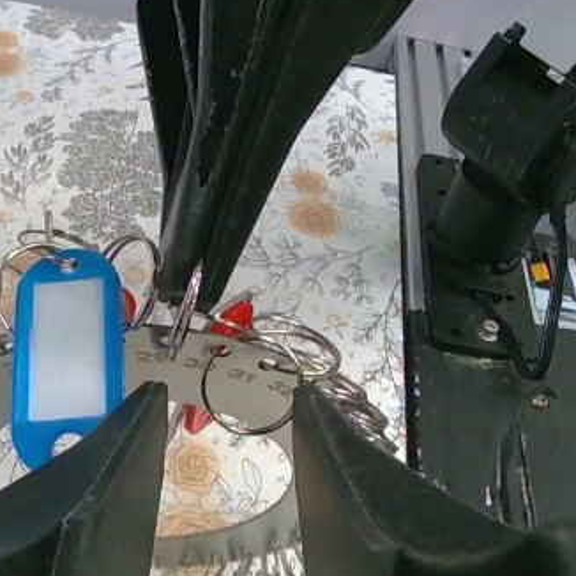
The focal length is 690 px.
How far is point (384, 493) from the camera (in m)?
0.09
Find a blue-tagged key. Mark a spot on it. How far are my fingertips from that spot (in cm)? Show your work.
Where the fingertips would meet: pixel (225, 395), depth ≈ 14.9 cm
Blue-tagged key: pixel (71, 304), depth ≈ 14.0 cm
Ahead = object depth - fingertip depth = 14.0 - 14.9 = -0.9 cm
Right of the fingertips ≈ -3.1 cm
Down from the fingertips ≈ -2.0 cm
Distance = √(ahead² + right² + down²) = √((-0.9)² + (-3.1)² + (-2.0)²) = 3.8 cm
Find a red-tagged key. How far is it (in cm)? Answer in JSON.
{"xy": [241, 313], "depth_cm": 15.5}
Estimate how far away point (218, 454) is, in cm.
36.4
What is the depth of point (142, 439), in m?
0.11
